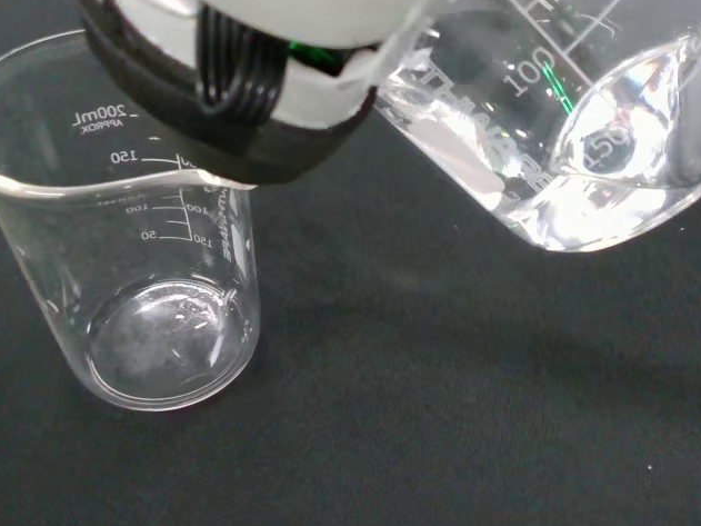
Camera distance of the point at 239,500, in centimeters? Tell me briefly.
In this image, the depth of the point at 239,500 is roughly 20.2 centimeters.

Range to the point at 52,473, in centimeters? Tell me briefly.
Along the camera's viewing axis, the point at 52,473 is 20.5 centimeters out.

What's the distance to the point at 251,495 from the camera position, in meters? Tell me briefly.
From the viewpoint of this photo, the point at 251,495 is 0.203 meters away.

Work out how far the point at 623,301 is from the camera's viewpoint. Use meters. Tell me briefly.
From the viewpoint of this photo, the point at 623,301 is 0.259 meters away.

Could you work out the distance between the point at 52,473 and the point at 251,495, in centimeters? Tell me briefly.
distance from the point at 52,473 to the point at 251,495 is roughly 6.0 centimeters

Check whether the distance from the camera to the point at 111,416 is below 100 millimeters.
No.

